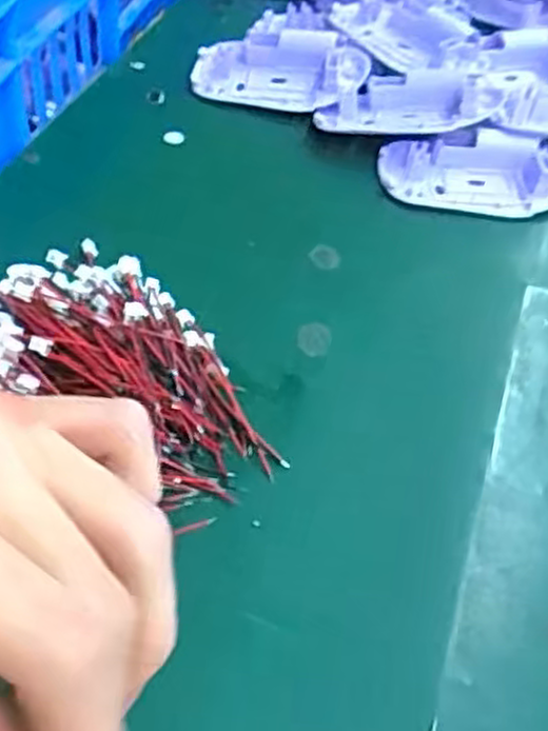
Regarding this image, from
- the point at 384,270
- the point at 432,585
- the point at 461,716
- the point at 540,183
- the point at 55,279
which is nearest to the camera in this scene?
the point at 461,716

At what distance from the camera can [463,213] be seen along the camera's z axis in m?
0.392

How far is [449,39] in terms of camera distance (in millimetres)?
438

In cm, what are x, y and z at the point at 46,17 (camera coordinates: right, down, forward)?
(-11.5, -17.6, 40.2)

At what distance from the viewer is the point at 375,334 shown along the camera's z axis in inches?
13.23

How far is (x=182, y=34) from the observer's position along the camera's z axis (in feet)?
1.538

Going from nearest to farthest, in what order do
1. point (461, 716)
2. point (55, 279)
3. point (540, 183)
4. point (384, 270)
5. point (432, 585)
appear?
point (461, 716) → point (432, 585) → point (55, 279) → point (384, 270) → point (540, 183)

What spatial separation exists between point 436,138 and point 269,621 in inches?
10.22

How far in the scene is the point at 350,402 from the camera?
1.021 feet

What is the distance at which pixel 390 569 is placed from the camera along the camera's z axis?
0.263 m

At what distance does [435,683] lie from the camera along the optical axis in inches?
9.36

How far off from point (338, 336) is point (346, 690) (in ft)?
0.475

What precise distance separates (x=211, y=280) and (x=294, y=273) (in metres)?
0.038

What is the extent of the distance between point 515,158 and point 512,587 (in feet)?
0.753

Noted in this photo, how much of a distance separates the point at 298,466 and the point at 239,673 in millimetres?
79

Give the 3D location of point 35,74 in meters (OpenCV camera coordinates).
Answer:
(-0.141, -0.172, 0.468)

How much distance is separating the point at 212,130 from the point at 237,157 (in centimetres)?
2.7

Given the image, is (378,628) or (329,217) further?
(329,217)

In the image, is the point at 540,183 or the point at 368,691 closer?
the point at 368,691

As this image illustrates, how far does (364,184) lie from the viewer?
1.311ft

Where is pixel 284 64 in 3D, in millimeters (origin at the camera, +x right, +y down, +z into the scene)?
(5, -165, 440)

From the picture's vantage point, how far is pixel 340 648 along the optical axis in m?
0.243

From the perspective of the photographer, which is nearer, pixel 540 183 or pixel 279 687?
pixel 279 687
